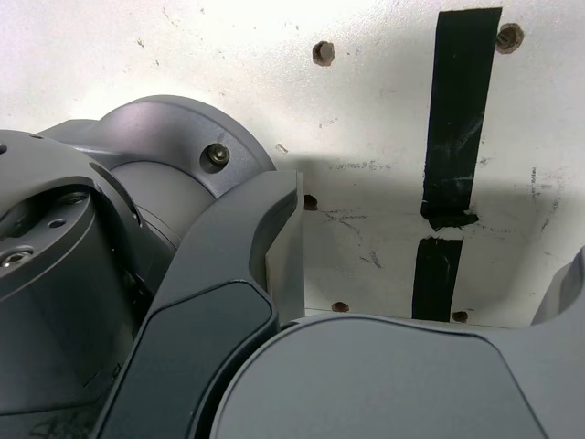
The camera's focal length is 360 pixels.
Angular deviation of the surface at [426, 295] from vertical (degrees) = 89°
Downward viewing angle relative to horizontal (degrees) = 55°
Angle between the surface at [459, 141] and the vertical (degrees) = 90°
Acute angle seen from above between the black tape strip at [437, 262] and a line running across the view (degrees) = 84°
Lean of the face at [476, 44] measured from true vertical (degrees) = 90°
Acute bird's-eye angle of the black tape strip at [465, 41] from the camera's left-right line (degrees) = 81°
